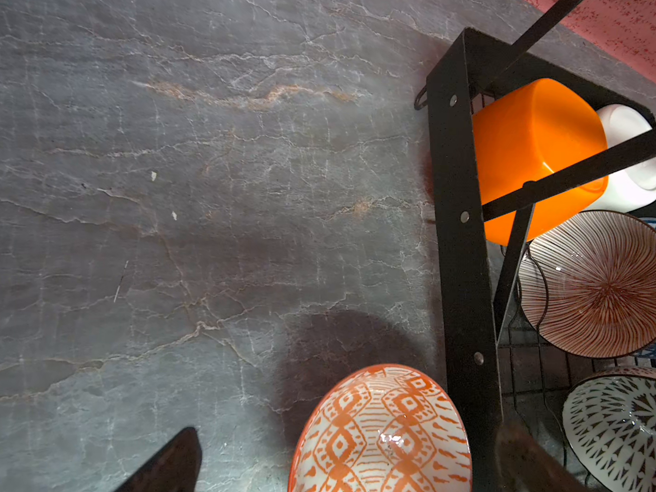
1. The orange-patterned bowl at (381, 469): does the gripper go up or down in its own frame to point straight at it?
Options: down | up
down
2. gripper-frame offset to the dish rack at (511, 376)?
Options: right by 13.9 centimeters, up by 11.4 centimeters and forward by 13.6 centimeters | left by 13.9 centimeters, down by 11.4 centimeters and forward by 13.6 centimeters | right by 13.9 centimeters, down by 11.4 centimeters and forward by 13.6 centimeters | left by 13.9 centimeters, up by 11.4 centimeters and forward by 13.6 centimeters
right by 13.9 centimeters, down by 11.4 centimeters and forward by 13.6 centimeters
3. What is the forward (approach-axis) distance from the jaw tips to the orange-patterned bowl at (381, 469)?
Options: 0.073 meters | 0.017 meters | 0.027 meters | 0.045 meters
0.073 meters
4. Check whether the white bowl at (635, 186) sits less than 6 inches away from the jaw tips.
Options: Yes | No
No
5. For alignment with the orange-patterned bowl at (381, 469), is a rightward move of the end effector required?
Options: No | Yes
Yes
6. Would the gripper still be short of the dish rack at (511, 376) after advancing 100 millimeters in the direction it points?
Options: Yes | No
Yes
